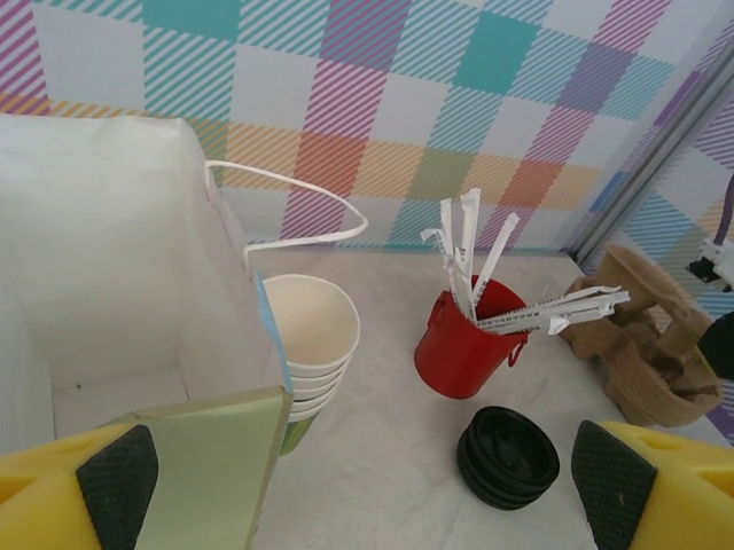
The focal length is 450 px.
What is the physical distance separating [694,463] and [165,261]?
35.5 cm

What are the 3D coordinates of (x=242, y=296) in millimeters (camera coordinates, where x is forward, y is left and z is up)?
(227, 59, -10)

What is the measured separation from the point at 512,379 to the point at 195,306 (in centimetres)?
41.5

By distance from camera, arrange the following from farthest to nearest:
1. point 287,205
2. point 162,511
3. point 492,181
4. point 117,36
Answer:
point 492,181 → point 287,205 → point 117,36 → point 162,511

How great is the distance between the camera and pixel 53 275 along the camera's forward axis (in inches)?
12.49

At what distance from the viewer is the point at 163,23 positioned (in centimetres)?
42.9

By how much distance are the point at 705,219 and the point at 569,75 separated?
33.4 centimetres

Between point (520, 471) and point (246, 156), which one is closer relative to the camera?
point (520, 471)

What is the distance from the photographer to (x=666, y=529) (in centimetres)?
6.7

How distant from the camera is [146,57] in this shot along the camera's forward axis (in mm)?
445

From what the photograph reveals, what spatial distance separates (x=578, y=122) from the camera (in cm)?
67.2

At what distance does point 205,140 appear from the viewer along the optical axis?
523mm

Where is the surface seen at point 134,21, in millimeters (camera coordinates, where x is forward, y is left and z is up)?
(421, 213, 242)

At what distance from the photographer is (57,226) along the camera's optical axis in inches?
11.56

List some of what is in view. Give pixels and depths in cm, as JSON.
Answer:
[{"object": "white paper bag", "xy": [104, 288], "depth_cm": 34.5}]

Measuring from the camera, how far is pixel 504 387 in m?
0.565

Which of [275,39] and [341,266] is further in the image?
[341,266]

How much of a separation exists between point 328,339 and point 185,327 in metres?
0.129
